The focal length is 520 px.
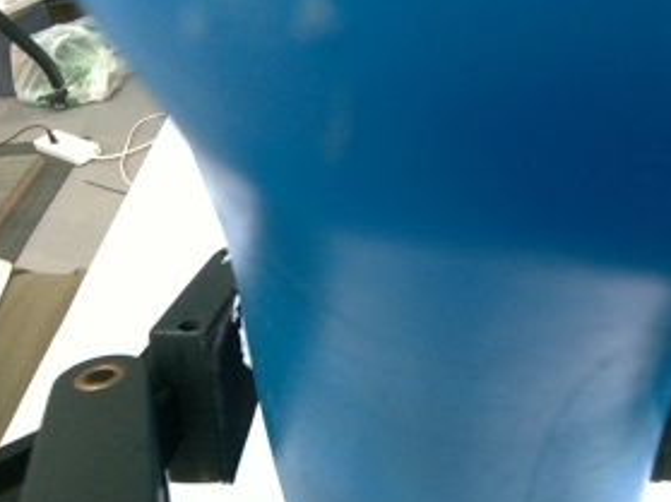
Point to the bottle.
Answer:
[465,318]

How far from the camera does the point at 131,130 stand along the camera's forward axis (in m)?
1.789

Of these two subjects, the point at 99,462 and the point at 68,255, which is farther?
the point at 68,255

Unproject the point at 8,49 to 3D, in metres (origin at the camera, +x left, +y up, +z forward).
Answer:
(1.158, 0.721, 1.923)

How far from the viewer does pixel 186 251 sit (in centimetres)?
23.8

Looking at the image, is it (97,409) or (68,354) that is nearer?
(97,409)

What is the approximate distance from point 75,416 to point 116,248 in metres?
0.194

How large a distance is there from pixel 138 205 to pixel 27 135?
1791 mm

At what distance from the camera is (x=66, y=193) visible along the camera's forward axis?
1522 mm

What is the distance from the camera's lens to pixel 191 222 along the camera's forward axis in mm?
253

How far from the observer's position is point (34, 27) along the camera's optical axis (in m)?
2.130

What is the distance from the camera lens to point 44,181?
5.176ft

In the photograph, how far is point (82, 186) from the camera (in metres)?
1.545

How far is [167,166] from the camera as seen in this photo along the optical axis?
29.4 cm

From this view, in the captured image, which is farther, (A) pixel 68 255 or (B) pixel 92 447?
(A) pixel 68 255

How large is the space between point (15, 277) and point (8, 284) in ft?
0.036

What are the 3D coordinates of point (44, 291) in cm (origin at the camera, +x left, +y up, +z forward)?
(18.5, -2.6, 34.7)

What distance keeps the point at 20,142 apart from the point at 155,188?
5.705 ft
